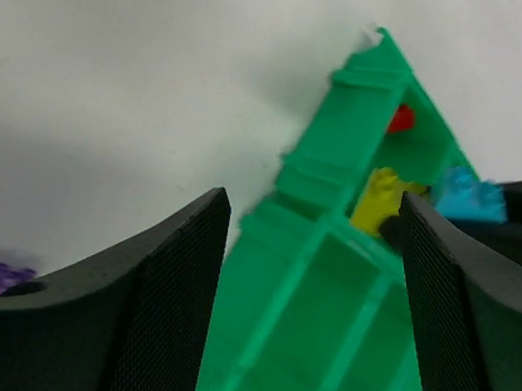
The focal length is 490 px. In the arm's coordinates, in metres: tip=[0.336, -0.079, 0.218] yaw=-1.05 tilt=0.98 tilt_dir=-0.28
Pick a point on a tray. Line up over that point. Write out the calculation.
Tray: at (308, 337)
Spot straight below the gripper: (63, 103)
Gap right in the image ≈ 0.168 m
Gap up in the image ≈ -0.234 m
Image right, in the arm's axes = (cos(yaw), sin(yaw)) = (cos(-1.05), sin(-1.05)) = (0.498, -0.867)
Image up, in the arm's axes = (-sin(yaw), cos(yaw)) = (0.867, 0.498)
Move = gap right × image right + gap up × image up = 0.168 × (0.498, -0.867) + (-0.234) × (0.867, 0.498) = (-0.119, -0.262) m
Goal = tip + move = (0.336, -0.079) + (-0.119, -0.262) = (0.217, -0.341) m
Length of the move = √((-0.119)² + (-0.262)²) = 0.288 m
Already lined up (within 0.02 m)? 0.288 ≥ 0.02, so no
